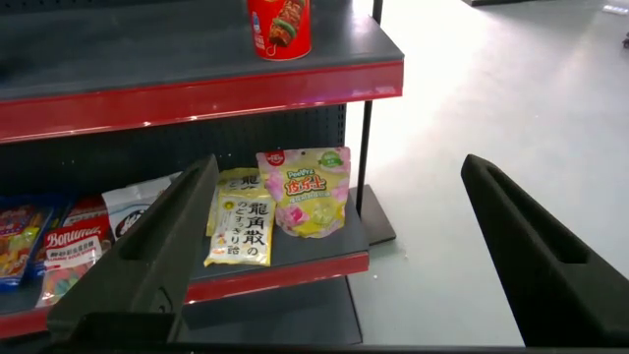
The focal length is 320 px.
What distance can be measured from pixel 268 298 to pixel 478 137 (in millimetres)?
1471

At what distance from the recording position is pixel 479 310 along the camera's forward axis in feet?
3.711

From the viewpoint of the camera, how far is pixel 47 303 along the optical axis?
599 millimetres

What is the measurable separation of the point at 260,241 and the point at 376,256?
2.319ft

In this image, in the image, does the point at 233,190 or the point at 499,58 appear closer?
the point at 233,190

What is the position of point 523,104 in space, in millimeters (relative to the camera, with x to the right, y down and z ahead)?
(1313, -468, 2040)

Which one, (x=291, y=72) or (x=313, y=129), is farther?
(x=313, y=129)

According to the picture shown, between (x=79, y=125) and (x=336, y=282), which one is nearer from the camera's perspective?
(x=79, y=125)

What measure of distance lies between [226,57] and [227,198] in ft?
1.453

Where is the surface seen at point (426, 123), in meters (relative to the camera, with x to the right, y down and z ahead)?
(0.648, -0.323, 1.895)

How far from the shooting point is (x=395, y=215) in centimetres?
140.6

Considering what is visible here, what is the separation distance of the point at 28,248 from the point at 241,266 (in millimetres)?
441

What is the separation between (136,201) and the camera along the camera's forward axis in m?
0.707

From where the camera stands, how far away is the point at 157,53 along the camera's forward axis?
380mm

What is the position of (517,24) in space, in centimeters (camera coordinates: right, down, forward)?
(178.7, -137.1, 285.4)

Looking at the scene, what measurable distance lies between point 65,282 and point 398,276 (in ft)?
3.285

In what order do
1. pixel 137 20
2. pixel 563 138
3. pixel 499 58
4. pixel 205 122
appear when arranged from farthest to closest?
pixel 499 58
pixel 563 138
pixel 205 122
pixel 137 20

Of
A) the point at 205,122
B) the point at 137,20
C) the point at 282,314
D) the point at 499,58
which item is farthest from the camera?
the point at 499,58

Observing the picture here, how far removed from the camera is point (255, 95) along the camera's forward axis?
346 mm

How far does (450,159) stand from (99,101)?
1.646 m

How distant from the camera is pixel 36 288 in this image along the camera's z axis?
24.53 inches

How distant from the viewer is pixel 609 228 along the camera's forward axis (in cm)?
140.8

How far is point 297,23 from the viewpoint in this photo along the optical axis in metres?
0.334
